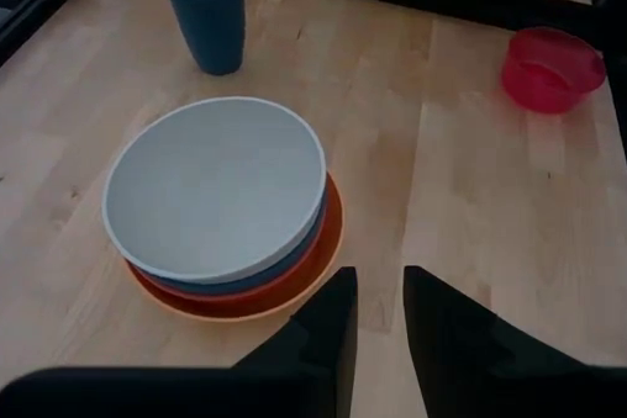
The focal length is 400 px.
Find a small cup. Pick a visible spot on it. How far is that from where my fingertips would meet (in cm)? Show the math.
Where the fingertips would meet: at (378, 286), depth ≈ 11.0 cm
Small cup: at (207, 9), depth ≈ 39.3 cm
Forward = object depth − fingertip depth = 39.3 − 11.0 = 28.3 cm
Right of the fingertips ≈ -14.2 cm
Down from the fingertips ≈ -22.5 cm
Distance = √(forward² + right² + down²) = √(28.3² + (-14.2)² + (-22.5)²) = 38.8 cm
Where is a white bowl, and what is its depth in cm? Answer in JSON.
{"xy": [216, 185], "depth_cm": 32.7}
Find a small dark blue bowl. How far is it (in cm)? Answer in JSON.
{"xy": [235, 286], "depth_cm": 25.2}
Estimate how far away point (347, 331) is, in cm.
7.0
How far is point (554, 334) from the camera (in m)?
0.354
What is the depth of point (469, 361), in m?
0.063
